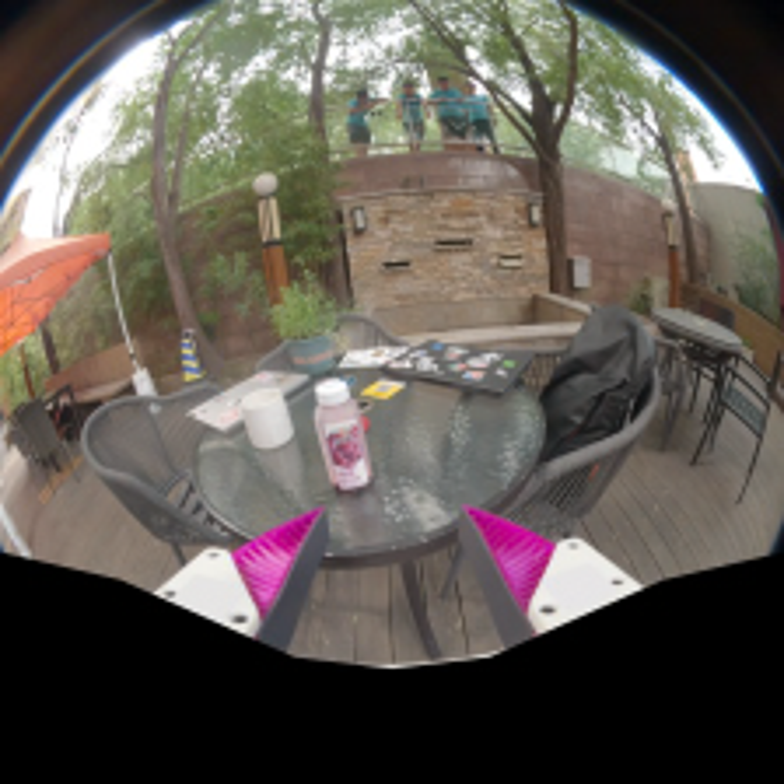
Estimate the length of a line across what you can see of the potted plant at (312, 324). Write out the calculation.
Real size ≈ 18.0 cm
Opposite edges: (288, 339), (339, 309)
Size in pixels = √((339 - 288)² + (339 - 309)²) = 59 px
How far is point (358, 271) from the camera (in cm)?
329.9
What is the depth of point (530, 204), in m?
3.079
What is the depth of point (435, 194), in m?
3.002
